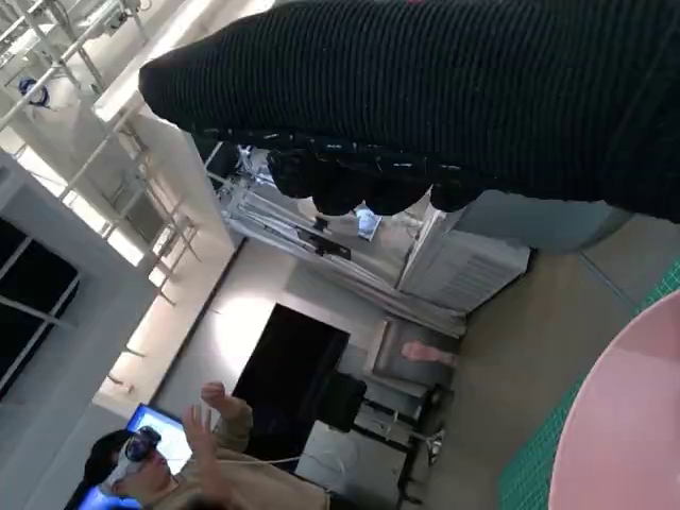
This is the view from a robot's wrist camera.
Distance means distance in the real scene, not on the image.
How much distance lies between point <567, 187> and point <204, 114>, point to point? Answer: approximately 0.072 metres
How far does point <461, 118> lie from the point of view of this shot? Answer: approximately 0.073 metres
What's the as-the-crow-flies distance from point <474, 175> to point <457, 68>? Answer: approximately 0.019 metres
